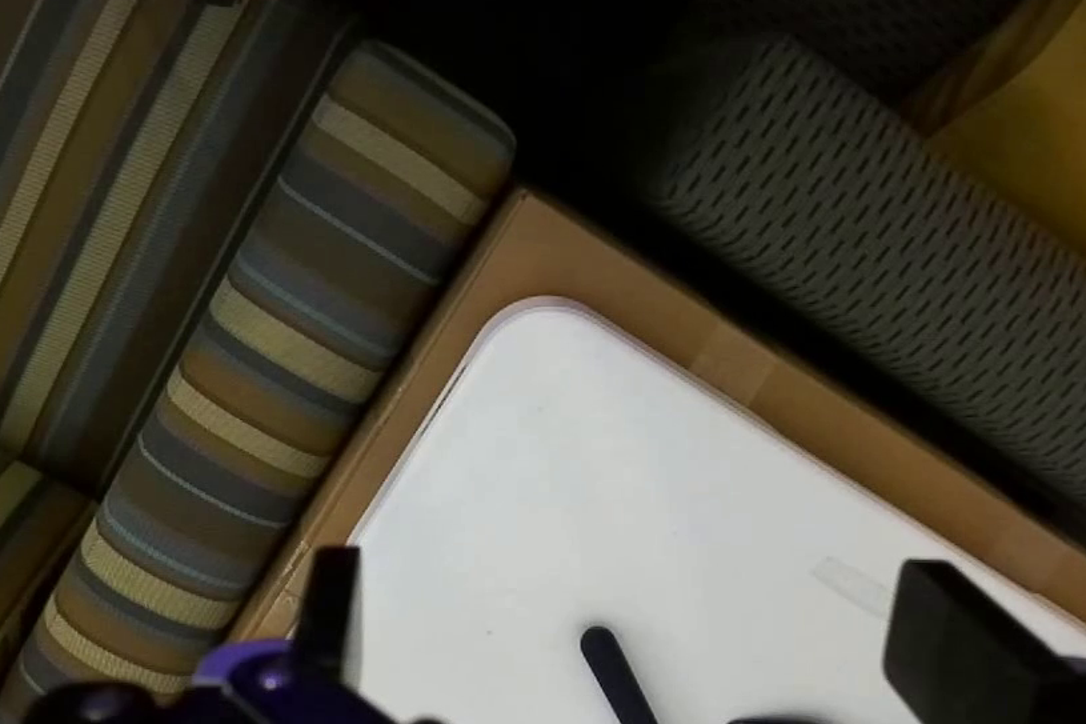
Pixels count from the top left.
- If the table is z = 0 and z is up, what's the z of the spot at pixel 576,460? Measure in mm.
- 0mm
